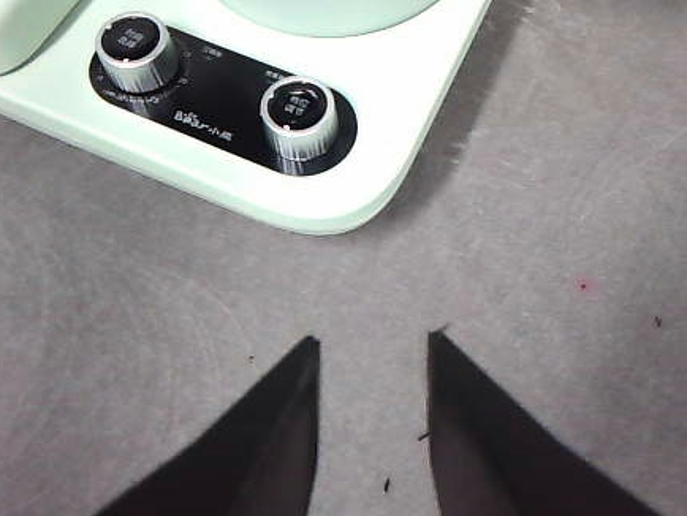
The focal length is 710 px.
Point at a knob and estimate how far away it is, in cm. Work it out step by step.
Position in the image: (138, 54)
Edges: (119, 15), (156, 89)
Apparent span = √((156 - 119)² + (89 - 15)²) = 83 px
Physical span ≈ 3.8 cm
Distance from the camera = focal length × physical span / apparent span = 710 × 3.8 / 83 = 32.5 cm
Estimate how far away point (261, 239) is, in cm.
36.3
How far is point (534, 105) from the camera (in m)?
0.400
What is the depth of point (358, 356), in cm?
33.5
